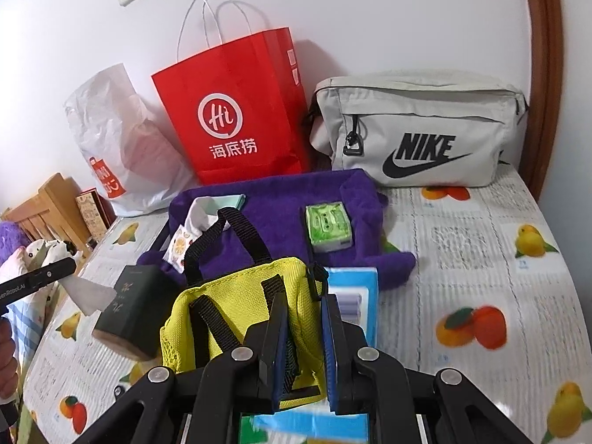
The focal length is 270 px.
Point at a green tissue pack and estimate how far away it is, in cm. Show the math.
Position in the image: (327, 220)
Edge pixels: (308, 230), (350, 223)
Apparent span = sqrt((350 - 308)**2 + (230 - 223)**2) = 43 px
Physical span ~ 5.6 cm
Depth = focal length * physical span / apparent span = 270 * 5.6 / 43 = 35.2 cm
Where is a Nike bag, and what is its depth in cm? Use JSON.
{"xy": [425, 126], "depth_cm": 34.6}
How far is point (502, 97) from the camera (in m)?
0.301
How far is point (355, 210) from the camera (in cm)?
35.6
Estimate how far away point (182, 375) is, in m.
0.068
